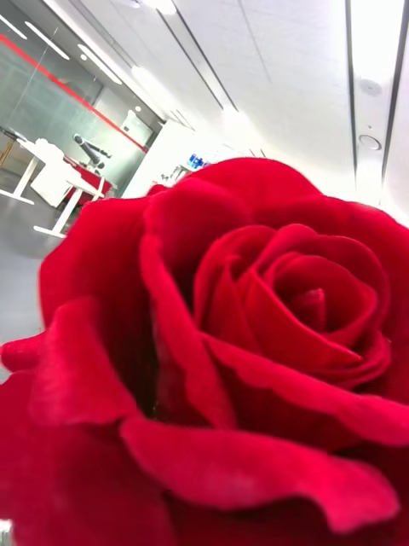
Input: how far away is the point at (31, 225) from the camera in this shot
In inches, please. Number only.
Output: 161.6
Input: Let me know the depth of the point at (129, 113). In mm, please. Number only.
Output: 6062
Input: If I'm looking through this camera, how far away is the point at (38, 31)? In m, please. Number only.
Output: 4.958
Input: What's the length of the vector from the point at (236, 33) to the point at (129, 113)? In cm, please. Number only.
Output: 353.5
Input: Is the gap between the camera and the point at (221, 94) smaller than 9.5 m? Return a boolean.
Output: true
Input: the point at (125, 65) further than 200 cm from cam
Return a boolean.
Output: true
